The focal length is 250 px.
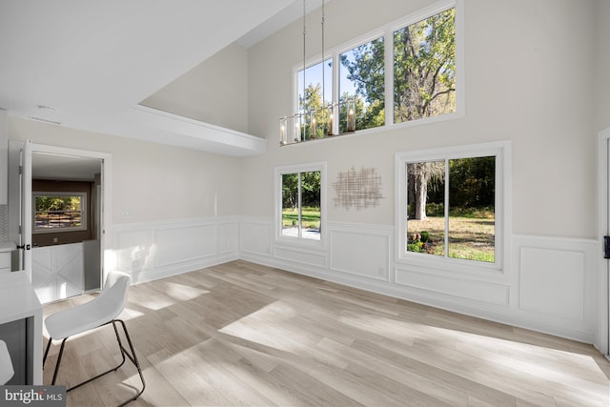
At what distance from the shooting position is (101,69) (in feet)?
6.75

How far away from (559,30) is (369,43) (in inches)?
90.9

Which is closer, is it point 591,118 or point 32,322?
point 32,322

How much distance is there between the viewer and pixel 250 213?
18.7 feet

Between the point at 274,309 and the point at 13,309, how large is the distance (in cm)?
237

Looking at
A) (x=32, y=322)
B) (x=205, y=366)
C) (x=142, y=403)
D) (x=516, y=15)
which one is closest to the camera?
(x=32, y=322)

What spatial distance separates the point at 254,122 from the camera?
5.63 metres

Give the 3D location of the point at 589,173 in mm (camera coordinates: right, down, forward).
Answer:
(2817, -293, 2521)

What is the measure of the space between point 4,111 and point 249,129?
144 inches

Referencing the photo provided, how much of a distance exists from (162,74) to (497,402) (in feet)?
11.9

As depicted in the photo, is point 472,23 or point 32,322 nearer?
point 32,322

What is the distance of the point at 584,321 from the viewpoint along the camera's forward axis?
254 cm

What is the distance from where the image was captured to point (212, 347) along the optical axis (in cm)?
242

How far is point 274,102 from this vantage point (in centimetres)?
527

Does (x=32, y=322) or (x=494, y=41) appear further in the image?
(x=494, y=41)

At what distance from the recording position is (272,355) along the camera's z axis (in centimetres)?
231

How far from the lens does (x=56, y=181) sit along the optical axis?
211 inches

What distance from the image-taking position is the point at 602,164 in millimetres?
2348

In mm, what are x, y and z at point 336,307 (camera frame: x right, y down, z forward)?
(420, 1365, 3346)

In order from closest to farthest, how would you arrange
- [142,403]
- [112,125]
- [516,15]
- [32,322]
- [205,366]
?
[32,322] < [142,403] < [205,366] < [516,15] < [112,125]

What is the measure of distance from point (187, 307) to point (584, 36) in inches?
210

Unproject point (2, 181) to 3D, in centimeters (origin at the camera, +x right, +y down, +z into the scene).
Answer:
(-330, -24, 278)

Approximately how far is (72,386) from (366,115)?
14.6ft
